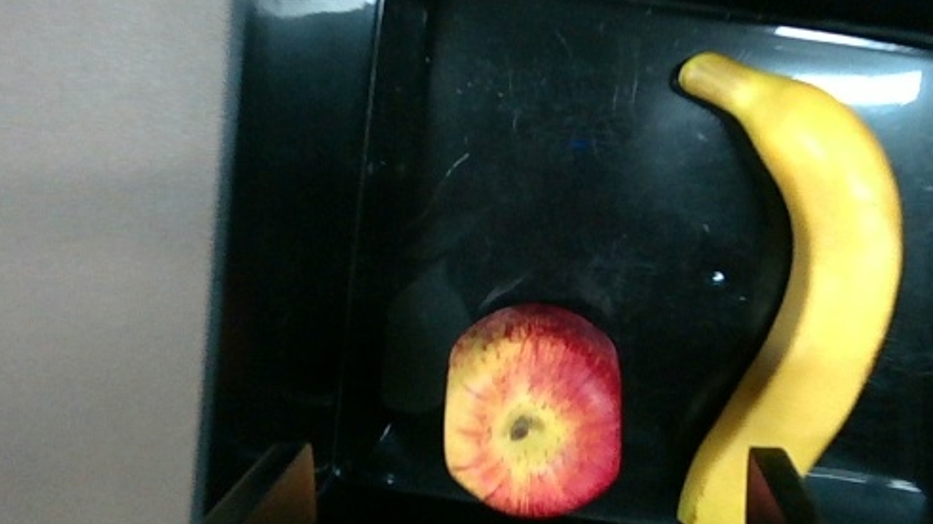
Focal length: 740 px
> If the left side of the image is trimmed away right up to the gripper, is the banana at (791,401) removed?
no
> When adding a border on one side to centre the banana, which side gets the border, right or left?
right
